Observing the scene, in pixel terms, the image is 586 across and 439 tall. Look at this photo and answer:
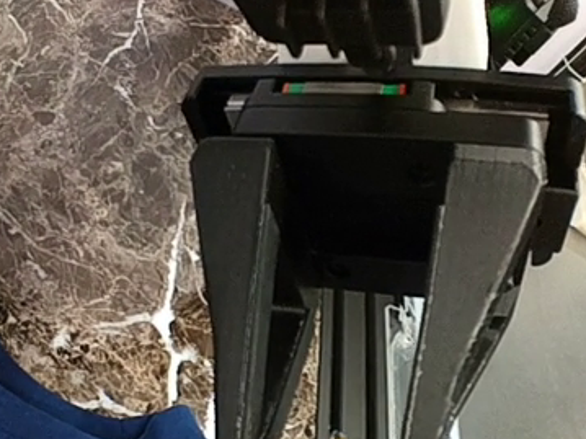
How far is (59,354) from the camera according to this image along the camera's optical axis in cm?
28.7

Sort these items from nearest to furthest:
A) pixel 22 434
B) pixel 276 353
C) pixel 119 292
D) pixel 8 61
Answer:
1. pixel 276 353
2. pixel 22 434
3. pixel 119 292
4. pixel 8 61

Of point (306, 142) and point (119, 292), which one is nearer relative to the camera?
point (306, 142)

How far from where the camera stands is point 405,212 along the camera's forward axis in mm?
137

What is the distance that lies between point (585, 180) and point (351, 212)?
2.382 feet

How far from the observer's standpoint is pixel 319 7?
0.294 ft

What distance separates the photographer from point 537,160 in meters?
0.108

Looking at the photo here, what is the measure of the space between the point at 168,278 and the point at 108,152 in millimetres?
110

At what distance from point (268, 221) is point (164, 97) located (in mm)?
374

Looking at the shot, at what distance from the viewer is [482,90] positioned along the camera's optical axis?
0.406ft

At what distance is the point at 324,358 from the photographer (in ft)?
1.247

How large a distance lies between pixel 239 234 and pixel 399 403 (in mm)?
308

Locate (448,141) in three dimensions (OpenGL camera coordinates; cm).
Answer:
(3.2, 1.7, -11.3)

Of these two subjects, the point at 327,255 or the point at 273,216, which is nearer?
the point at 273,216

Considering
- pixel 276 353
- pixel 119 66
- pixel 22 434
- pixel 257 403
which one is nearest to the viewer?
pixel 257 403

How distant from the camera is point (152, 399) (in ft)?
0.985

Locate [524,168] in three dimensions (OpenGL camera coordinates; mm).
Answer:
(47, 11, -107)

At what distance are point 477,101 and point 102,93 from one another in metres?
0.366

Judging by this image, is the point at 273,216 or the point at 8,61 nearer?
the point at 273,216

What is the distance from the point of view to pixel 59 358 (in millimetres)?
286

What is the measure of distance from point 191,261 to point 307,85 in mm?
257

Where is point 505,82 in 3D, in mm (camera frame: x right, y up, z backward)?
(49, 32, -121)

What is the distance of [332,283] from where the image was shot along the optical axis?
0.166 m
